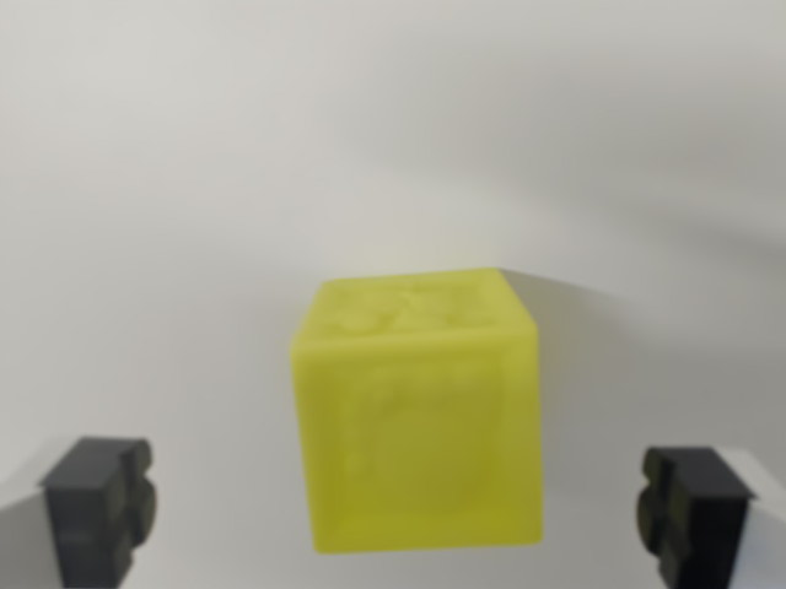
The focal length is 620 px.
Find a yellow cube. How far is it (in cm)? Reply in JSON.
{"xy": [415, 367], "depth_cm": 13.6}
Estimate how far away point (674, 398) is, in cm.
19.2
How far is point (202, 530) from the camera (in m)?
0.206
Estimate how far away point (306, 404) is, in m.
0.138
